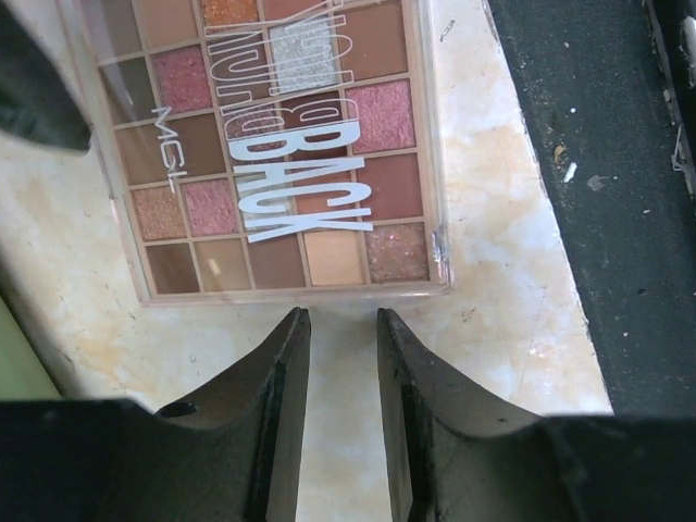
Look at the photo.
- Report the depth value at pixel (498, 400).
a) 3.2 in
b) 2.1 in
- a
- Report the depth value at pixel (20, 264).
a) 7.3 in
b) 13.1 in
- a
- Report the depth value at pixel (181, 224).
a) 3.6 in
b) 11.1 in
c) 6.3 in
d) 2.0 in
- c
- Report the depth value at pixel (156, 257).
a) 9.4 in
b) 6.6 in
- b
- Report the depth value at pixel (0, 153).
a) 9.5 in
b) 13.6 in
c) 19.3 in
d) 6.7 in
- d
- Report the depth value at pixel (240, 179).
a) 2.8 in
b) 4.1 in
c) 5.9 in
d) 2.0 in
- c
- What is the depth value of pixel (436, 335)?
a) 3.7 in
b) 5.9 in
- b
